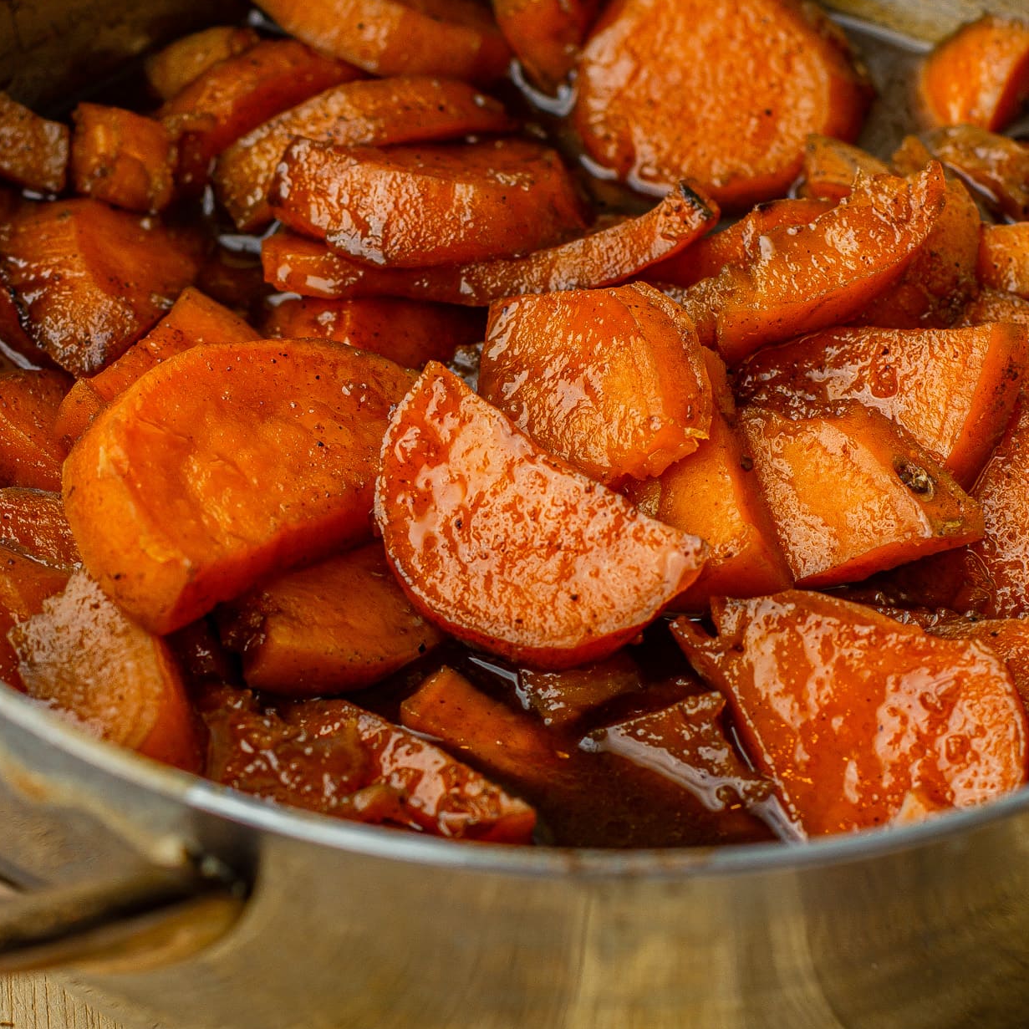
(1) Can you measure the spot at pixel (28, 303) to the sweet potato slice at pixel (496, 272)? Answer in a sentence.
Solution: The spot at pixel (28, 303) and the sweet potato slice at pixel (496, 272) are 0.075 m apart.
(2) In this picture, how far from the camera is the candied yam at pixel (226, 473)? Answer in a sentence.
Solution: The estimated depth of the candied yam at pixel (226, 473) from the camera is 0.405 m.
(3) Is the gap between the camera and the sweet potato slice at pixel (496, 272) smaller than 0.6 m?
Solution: Yes.
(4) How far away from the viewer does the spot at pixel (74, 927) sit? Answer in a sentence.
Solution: The distance between the camera and the spot at pixel (74, 927) comes out to 0.332 m.
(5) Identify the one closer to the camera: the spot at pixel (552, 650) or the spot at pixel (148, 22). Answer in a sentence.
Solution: Looking at the spot at pixel (552, 650) and the spot at pixel (148, 22), the camera sits closer to the spot at pixel (552, 650).
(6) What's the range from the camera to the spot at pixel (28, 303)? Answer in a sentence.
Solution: The scene depth at the spot at pixel (28, 303) is 0.459 m.
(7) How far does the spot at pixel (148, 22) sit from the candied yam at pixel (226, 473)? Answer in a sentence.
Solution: A straight line from the candied yam at pixel (226, 473) to the spot at pixel (148, 22) would be 0.140 m long.
